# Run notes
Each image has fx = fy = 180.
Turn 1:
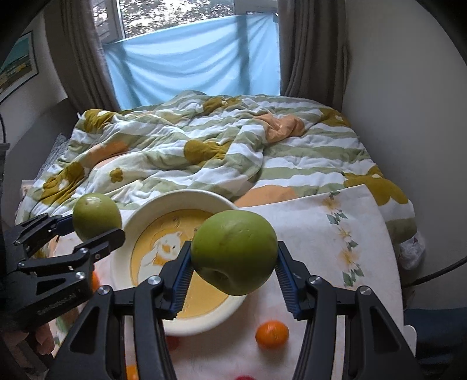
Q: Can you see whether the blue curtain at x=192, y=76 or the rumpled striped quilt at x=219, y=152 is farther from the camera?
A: blue curtain
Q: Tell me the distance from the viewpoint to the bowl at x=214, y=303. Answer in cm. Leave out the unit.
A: 19
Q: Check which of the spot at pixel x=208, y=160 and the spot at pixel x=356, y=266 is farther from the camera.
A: spot at pixel x=208, y=160
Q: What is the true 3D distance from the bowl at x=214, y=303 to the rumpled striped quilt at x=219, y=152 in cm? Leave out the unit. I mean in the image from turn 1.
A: 50
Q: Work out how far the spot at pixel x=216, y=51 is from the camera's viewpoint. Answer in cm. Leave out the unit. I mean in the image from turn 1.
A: 94
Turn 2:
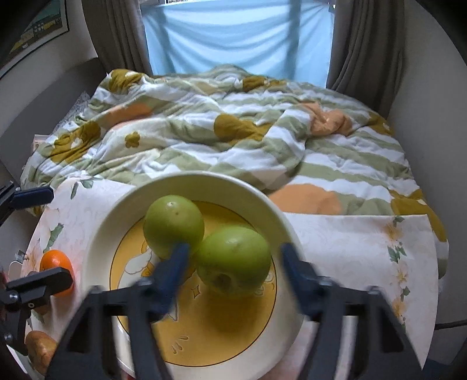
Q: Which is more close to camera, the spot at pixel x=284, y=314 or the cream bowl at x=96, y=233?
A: spot at pixel x=284, y=314
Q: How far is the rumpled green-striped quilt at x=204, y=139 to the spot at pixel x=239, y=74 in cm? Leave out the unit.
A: 58
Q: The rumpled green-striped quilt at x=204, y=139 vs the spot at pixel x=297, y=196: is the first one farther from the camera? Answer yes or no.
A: yes
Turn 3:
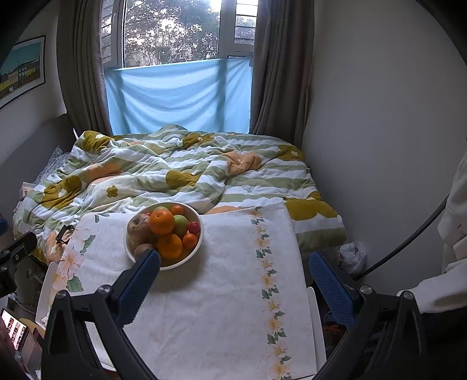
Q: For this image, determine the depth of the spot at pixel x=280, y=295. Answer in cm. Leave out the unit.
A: 33
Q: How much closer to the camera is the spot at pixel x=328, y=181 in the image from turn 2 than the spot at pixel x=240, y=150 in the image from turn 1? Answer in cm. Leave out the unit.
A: 15
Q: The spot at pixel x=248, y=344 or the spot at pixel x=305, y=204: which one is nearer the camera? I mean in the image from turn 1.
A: spot at pixel x=248, y=344
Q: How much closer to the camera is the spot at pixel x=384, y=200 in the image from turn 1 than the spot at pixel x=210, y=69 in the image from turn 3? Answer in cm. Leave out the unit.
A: 81
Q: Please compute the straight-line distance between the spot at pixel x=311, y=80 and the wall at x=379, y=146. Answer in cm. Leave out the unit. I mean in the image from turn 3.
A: 83
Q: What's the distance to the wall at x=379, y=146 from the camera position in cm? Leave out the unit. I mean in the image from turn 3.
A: 55
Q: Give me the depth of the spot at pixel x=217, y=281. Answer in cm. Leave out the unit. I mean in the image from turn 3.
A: 35
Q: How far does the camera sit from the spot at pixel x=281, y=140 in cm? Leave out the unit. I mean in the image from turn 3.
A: 129
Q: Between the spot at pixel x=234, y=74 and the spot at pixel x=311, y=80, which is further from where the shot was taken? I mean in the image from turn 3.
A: spot at pixel x=234, y=74
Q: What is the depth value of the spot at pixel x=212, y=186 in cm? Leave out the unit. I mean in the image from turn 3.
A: 79
